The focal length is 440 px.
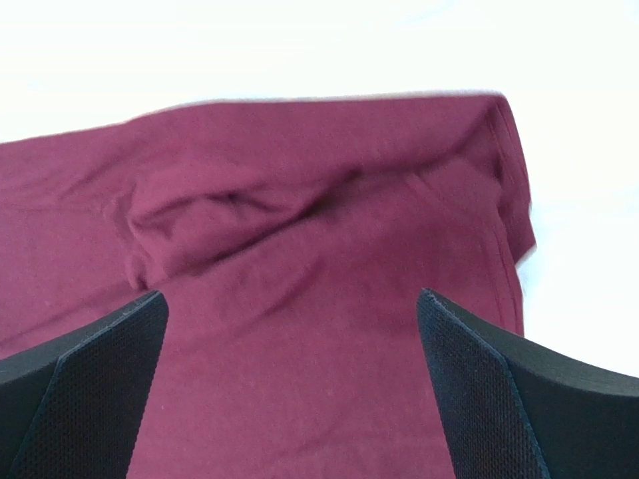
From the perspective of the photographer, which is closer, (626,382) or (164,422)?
(626,382)

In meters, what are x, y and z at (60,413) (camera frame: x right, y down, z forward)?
(-0.052, 0.035, 0.084)

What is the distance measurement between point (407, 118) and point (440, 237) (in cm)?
6.7

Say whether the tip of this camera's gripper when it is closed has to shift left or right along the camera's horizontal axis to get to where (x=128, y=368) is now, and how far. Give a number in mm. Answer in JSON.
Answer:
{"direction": "left", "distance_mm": 42}

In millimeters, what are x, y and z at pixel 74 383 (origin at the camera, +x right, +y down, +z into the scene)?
(-52, 31, 89)

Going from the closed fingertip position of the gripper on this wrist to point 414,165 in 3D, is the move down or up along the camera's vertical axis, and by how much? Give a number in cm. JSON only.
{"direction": "up", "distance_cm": 6.1}

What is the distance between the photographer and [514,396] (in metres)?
0.08

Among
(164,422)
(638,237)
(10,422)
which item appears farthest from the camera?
(164,422)

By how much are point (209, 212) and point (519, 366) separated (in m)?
0.22

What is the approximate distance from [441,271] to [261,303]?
0.11 m

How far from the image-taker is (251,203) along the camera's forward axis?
0.895 ft

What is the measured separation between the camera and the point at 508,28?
0.21 meters

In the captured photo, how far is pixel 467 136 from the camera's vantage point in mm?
229

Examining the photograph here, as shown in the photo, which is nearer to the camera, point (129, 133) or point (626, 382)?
point (626, 382)

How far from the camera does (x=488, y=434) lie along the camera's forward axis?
92 mm

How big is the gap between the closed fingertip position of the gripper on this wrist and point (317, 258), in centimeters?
11.3

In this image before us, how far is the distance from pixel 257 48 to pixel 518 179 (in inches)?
6.51

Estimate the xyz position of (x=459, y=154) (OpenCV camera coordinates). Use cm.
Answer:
(7.4, -4.5, 23.3)

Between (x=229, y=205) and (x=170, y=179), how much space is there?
1.76 inches

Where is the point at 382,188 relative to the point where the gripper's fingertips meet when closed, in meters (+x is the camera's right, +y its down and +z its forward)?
(0.045, -0.050, 0.099)

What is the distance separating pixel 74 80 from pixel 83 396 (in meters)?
0.29

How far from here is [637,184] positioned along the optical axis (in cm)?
20.8

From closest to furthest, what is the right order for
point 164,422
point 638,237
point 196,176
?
point 638,237, point 196,176, point 164,422

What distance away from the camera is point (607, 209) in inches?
8.41

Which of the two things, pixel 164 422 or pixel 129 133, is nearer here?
pixel 129 133

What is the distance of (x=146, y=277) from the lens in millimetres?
311

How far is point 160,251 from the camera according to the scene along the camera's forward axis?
0.29 meters
